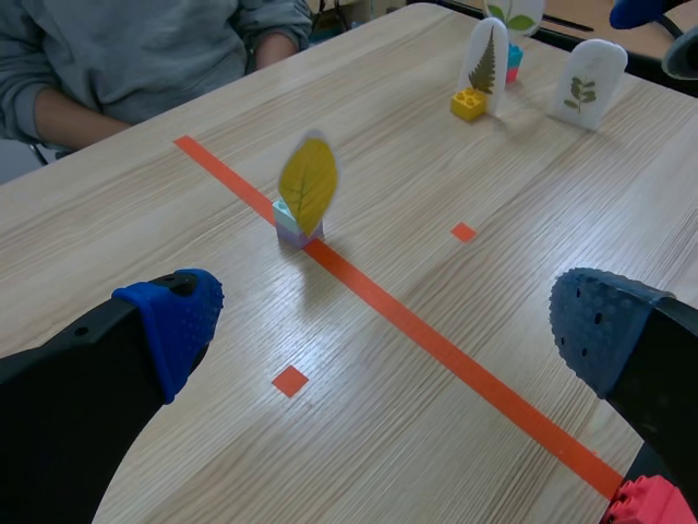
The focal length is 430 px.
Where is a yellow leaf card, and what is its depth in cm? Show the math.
Location: (309, 179)
Opposite edges: (292, 213), (329, 144)
Size in the image = √((329 − 292)² + (213 − 144)²) = 78 px
Physical size ≈ 6.4 cm
Distance = focal length × physical size ÷ size in the image = 430 × 6.4 ÷ 78 = 35.3 cm
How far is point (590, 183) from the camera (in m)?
0.46
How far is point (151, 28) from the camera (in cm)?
63.4
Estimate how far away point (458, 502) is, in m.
0.27
